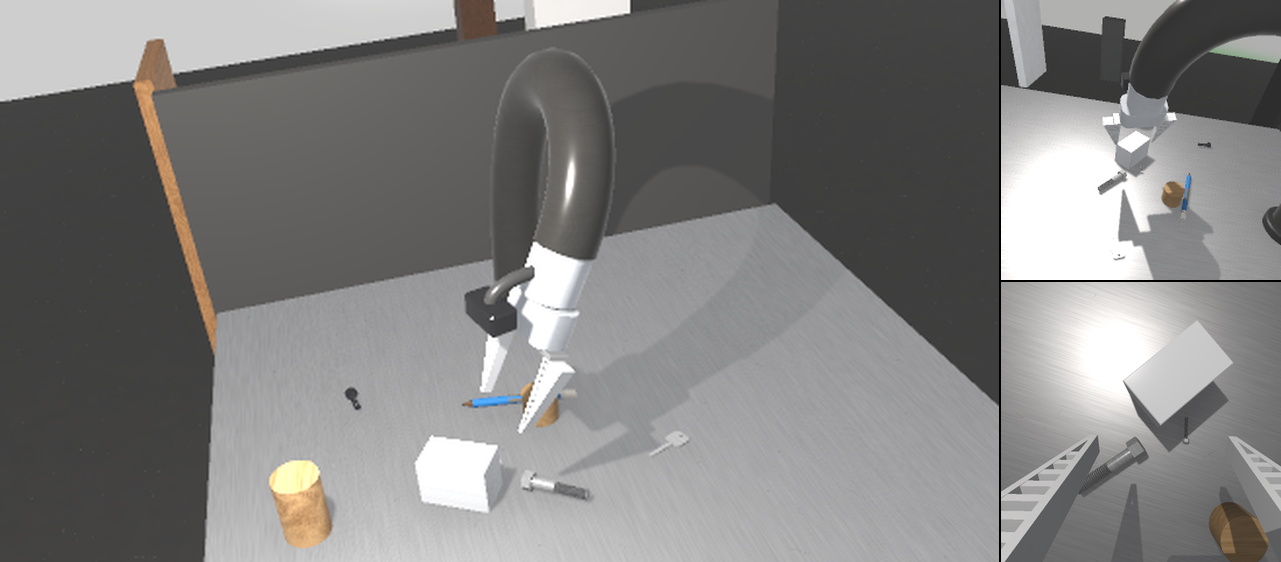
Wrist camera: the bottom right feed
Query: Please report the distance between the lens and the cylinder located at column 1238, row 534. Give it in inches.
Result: 6.7 in, roughly.
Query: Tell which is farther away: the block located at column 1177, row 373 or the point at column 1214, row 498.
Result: The point at column 1214, row 498 is the more distant one.
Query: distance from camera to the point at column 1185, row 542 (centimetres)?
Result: 20.6 cm.
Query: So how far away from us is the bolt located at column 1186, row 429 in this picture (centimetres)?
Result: I'd estimate 20.8 cm.
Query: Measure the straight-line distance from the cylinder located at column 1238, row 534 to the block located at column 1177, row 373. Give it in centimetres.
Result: Close to 14.6 cm.
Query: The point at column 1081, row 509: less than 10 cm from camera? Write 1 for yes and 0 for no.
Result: 0
